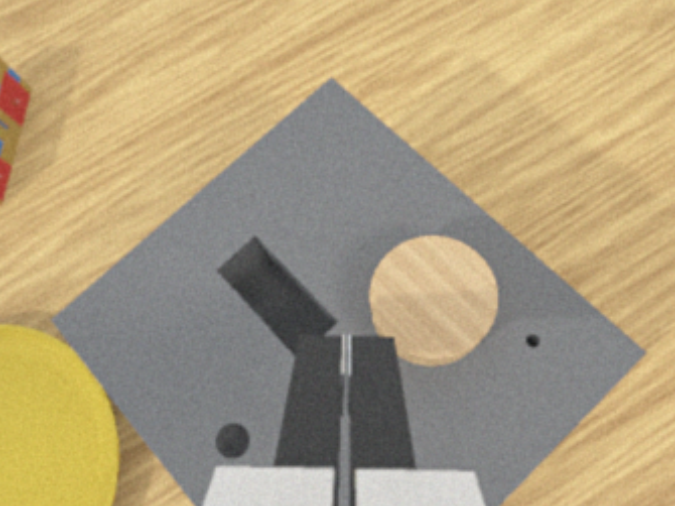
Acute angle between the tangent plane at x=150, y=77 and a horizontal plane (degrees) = 0 degrees
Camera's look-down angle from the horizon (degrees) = 70 degrees
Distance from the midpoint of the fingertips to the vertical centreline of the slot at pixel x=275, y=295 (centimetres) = 4.2 cm
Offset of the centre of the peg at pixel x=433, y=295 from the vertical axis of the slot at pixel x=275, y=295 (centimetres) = 6.1 cm
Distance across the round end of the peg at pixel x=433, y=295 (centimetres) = 4.5 cm
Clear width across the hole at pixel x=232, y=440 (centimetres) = 1.3 cm
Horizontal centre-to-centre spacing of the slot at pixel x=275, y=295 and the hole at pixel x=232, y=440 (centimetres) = 5.8 cm
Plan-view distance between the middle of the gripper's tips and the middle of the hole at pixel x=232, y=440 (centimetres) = 5.3 cm
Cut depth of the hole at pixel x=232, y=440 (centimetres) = 1.0 cm
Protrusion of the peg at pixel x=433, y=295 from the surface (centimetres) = 1.9 cm
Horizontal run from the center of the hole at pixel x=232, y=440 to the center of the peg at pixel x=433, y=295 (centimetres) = 9.0 cm
